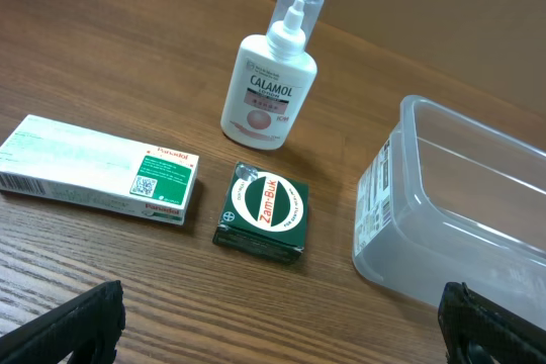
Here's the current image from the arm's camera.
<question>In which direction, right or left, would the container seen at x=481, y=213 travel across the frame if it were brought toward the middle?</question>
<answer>Left.</answer>
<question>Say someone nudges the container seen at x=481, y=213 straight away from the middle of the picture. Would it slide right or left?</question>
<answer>Right.</answer>
